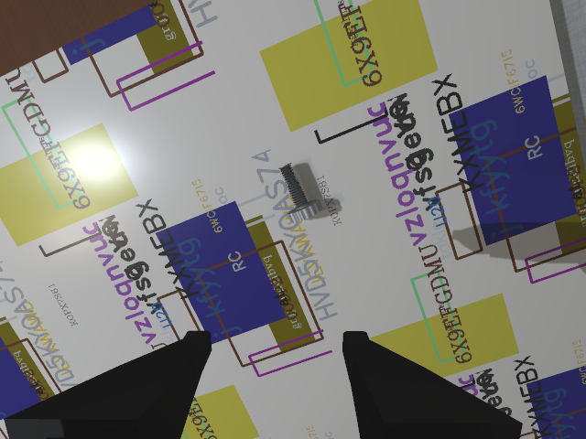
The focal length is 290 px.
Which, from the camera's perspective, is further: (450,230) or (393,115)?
(450,230)

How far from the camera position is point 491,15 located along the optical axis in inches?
11.28

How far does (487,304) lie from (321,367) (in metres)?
0.22

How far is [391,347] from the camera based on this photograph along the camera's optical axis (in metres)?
0.36

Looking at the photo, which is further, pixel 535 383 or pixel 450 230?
pixel 535 383

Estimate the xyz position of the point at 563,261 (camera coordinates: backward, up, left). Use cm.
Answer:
(-33.4, -4.9, -31.6)

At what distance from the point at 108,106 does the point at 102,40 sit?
65 millimetres

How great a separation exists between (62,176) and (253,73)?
246 millimetres

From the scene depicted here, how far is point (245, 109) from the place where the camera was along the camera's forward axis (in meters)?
0.31

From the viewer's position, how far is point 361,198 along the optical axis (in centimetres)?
32.4

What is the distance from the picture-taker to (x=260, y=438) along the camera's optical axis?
0.39 metres

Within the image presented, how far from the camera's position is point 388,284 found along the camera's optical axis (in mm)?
343

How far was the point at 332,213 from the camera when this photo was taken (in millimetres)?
328

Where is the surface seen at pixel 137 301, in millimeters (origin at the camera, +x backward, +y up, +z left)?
(-354, -102, 193)

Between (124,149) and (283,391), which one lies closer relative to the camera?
(124,149)

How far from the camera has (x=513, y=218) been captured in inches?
12.80

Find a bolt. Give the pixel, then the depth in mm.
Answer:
(298, 198), 300 mm

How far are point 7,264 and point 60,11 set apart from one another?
1.01 metres
